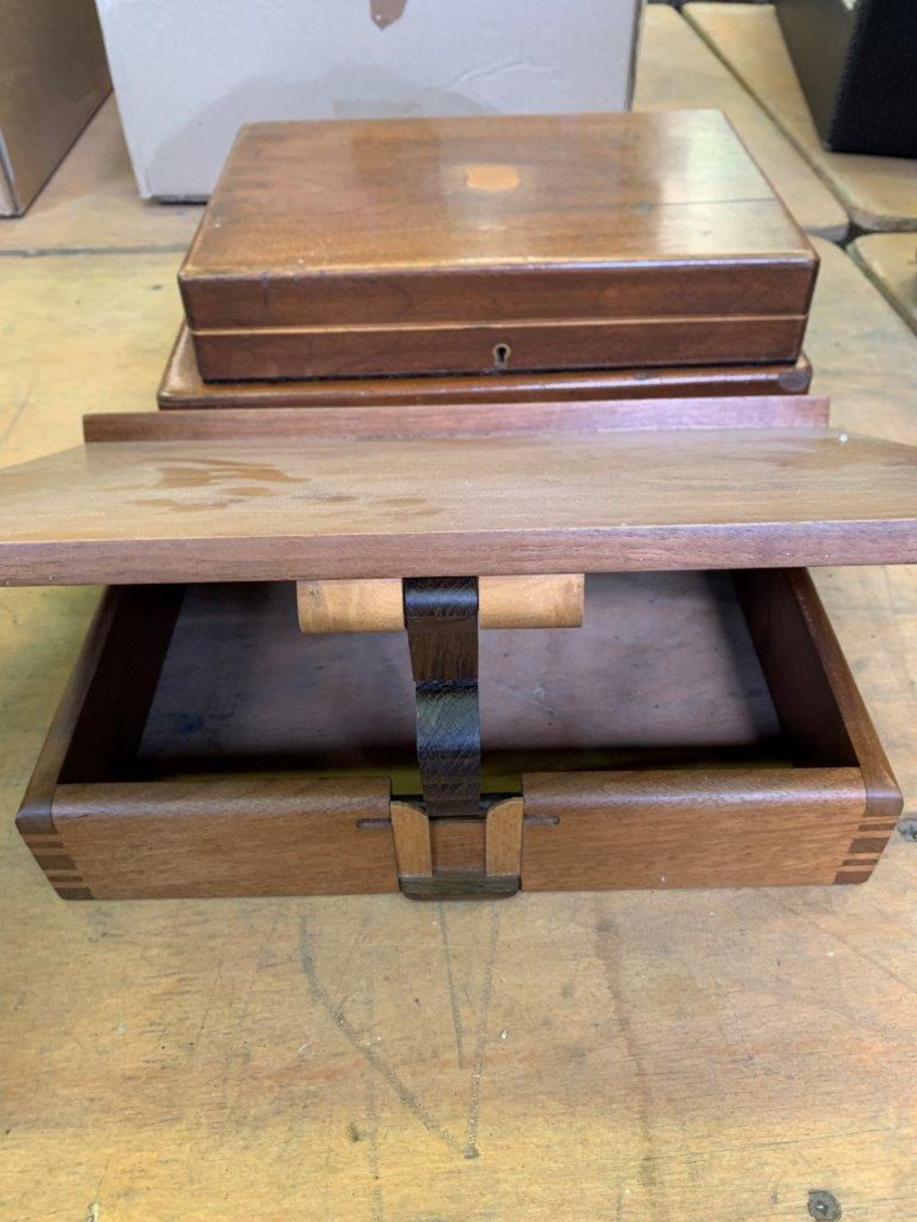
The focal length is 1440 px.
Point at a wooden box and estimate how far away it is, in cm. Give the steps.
Location: (555, 734)
Edge pixels: (42, 759), (873, 734)
Size in pixels = √((873 - 42)² + (759 - 734)²) = 831 px
Physical size ≈ 34.5 cm
Distance = focal length × physical size / size in pixels = 1440 × 34.5 / 831 = 59.8 cm
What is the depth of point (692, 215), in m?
0.681
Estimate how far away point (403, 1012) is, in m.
0.537
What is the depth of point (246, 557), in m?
0.455
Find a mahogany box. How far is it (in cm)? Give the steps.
Location: (474, 384)
Edge pixels: (156, 394), (807, 379)
Size in pixels = √((807 - 156)² + (394 - 379)²) = 651 px
Physical size ≈ 30.5 cm
Distance = focal length × physical size / size in pixels = 1440 × 30.5 / 651 = 67.5 cm
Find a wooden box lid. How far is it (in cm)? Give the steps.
Location: (493, 248)
Edge pixels: (190, 253), (806, 244)
Size in pixels = √((806 - 190)² + (253 - 244)²) = 616 px
Physical size ≈ 28.7 cm
Distance = focal length × physical size / size in pixels = 1440 × 28.7 / 616 = 67.1 cm
